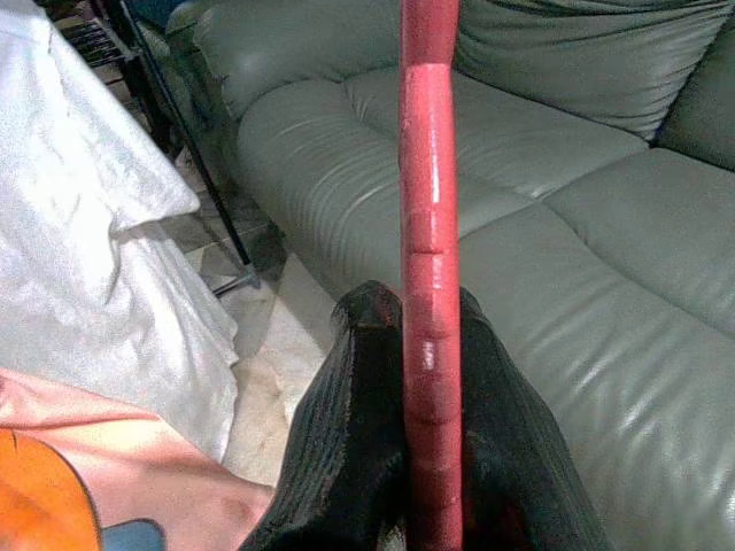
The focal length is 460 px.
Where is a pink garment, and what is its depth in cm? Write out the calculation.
Pixel: (136, 465)
Opposite edges: (93, 499), (149, 412)
Apparent span = √((149 - 93)² + (499 - 412)²) = 103 px
Physical span ≈ 5.5 cm
Depth = focal length · physical span / apparent span = 460 · 5.5 / 103 = 24.6 cm
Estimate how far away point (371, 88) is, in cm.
96.4
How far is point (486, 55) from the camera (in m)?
0.959
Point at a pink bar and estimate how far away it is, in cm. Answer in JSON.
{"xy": [432, 381], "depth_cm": 5.8}
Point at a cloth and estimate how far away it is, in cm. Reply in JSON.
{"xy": [108, 315], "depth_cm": 61.8}
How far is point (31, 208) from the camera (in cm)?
51.8
